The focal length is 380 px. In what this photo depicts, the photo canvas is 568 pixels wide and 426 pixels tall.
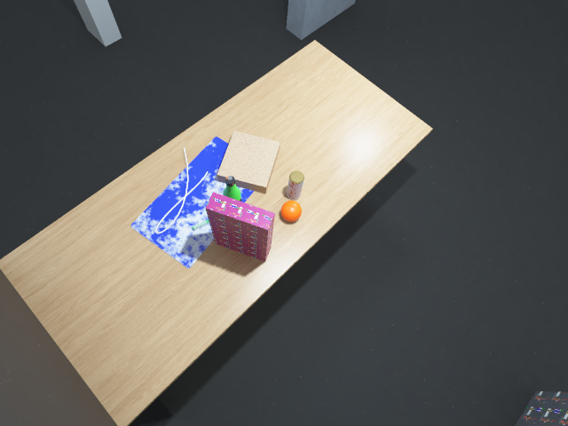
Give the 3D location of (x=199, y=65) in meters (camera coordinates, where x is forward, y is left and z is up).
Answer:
(2.593, 0.585, 1.020)

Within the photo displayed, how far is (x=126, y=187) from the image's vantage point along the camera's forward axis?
4.623 feet

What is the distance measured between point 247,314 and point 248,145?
35.96 inches

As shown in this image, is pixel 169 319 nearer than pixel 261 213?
No

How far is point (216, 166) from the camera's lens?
1.47 metres

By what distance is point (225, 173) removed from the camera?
140.1 centimetres

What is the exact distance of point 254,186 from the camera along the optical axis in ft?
4.62

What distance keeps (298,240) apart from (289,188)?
0.635ft

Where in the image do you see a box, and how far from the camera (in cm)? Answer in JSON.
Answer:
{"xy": [240, 225], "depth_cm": 109.6}

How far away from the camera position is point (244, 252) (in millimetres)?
1314

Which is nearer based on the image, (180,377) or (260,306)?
(180,377)

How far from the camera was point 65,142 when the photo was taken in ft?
7.44

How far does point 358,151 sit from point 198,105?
132.7cm

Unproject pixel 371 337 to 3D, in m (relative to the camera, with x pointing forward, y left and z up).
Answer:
(1.921, -0.447, -0.637)

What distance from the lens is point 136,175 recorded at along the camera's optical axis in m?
1.43

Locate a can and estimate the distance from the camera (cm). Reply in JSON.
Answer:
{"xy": [295, 185], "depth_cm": 132.7}

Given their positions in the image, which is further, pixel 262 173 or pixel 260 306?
pixel 260 306

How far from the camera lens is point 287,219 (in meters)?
1.36

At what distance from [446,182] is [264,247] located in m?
1.60
